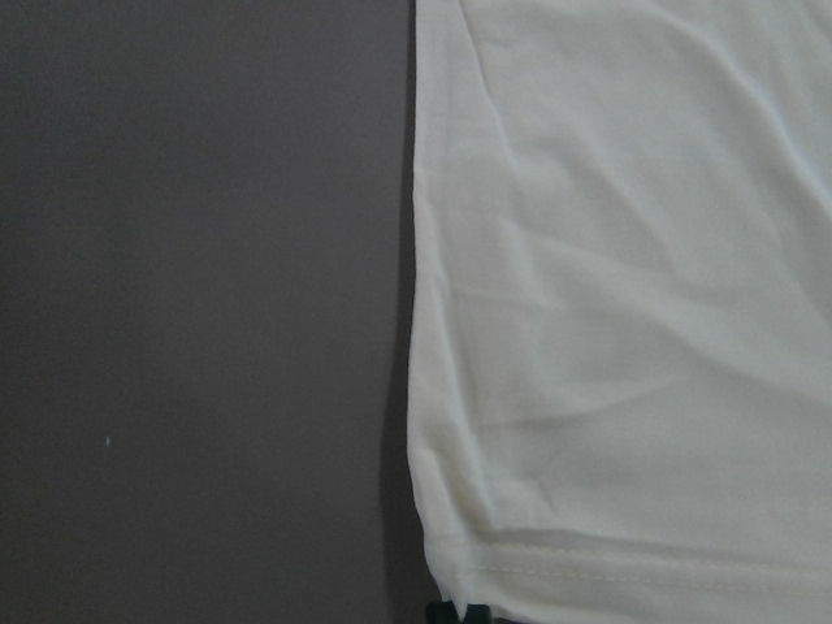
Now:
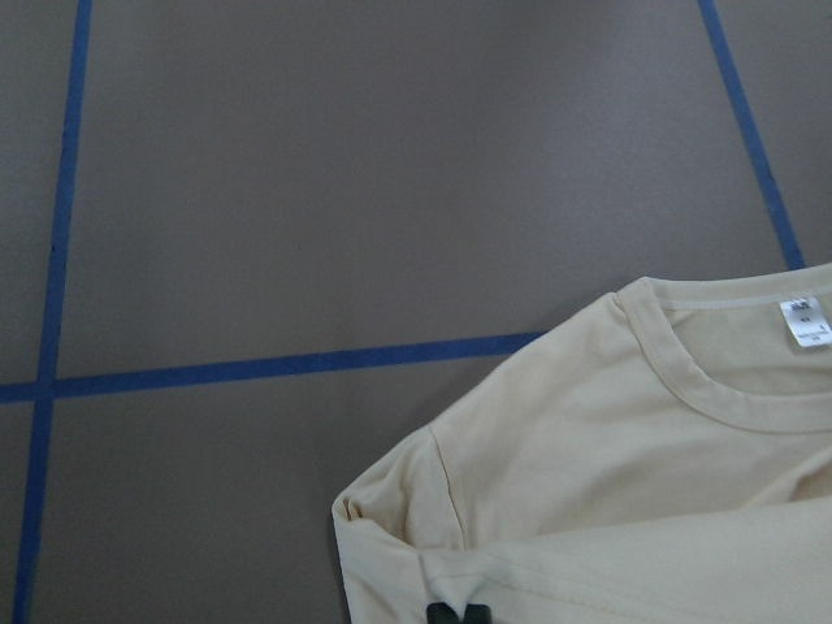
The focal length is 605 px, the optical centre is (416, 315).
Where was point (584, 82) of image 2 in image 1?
out of view
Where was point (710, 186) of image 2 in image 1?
out of view
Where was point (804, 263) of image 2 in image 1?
out of view
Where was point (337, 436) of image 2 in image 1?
out of view
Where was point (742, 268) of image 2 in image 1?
out of view
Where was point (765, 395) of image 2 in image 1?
out of view
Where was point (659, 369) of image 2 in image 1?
out of view
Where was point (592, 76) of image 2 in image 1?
out of view
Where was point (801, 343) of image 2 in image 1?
out of view
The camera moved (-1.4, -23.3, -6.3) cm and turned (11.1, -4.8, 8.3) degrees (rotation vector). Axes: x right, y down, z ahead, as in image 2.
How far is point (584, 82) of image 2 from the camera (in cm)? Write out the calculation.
Match in image 1: out of view, so can't triangulate
Depth by eye ≈ 36.1 cm
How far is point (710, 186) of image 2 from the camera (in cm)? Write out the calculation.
Match in image 1: out of view, so can't triangulate
Depth by eye ≈ 33.8 cm
